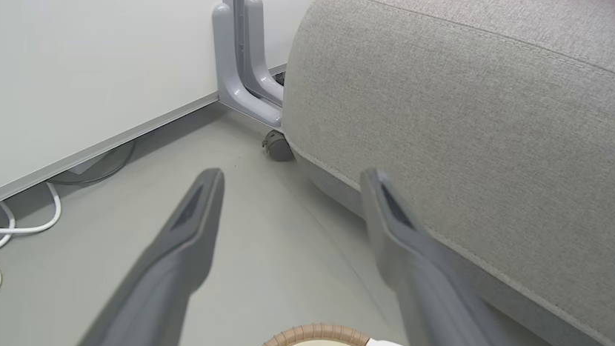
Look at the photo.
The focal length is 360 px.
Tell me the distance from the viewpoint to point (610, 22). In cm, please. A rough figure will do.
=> 28 cm.
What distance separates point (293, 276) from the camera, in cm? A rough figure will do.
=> 50 cm.
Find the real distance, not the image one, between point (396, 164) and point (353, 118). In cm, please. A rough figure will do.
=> 7 cm.
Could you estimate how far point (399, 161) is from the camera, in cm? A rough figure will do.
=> 39 cm.
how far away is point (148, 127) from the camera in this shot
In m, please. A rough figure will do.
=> 0.61 m.
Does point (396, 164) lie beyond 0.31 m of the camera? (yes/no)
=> Yes.
